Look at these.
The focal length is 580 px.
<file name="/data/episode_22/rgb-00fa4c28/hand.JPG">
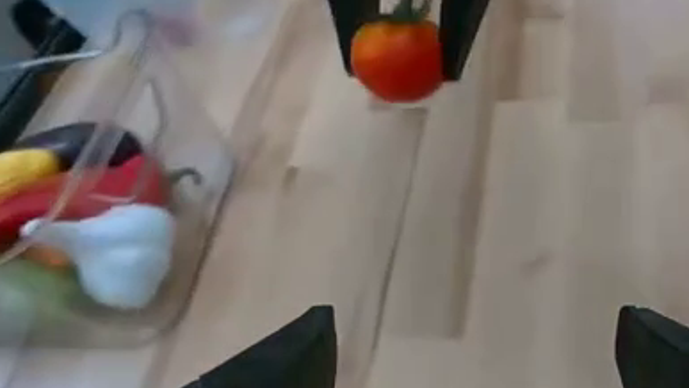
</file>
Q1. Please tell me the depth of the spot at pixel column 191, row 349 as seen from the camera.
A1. around 12.9 in

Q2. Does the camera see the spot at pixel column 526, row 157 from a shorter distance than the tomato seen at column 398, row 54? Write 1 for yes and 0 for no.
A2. 0

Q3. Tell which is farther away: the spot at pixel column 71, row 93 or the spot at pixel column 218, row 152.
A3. the spot at pixel column 71, row 93

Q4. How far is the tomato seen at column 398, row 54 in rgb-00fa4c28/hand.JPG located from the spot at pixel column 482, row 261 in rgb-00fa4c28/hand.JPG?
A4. around 5.6 in

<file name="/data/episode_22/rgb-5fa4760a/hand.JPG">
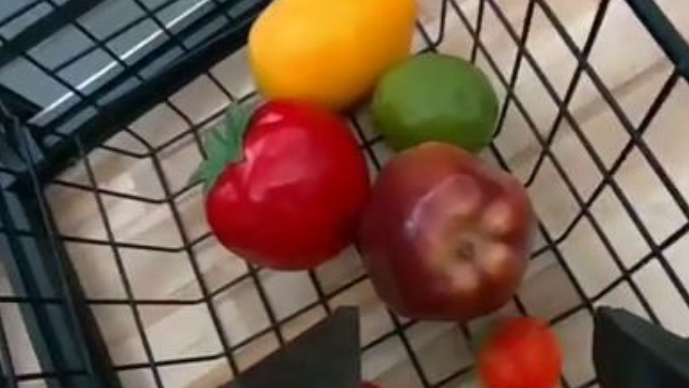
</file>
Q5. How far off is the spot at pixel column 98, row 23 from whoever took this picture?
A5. around 13.7 in

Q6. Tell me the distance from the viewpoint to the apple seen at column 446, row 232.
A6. around 7.1 in

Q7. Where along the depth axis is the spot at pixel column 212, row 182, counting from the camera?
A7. around 8.9 in

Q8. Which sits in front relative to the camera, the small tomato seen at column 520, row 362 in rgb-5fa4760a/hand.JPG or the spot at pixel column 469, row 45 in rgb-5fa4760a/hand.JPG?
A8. the small tomato seen at column 520, row 362 in rgb-5fa4760a/hand.JPG

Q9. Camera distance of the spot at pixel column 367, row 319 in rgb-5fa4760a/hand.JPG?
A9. around 10.1 in

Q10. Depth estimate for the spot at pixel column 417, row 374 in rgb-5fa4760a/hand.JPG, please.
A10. around 9.5 in

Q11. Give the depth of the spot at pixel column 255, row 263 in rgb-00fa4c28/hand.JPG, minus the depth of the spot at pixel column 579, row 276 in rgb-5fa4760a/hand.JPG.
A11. 4.6 in

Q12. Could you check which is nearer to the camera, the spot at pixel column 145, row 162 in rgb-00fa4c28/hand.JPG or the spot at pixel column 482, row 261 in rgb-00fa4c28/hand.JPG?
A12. the spot at pixel column 482, row 261 in rgb-00fa4c28/hand.JPG

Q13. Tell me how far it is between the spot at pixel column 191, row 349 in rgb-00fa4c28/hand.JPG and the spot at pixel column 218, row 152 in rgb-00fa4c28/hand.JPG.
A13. around 5.8 in

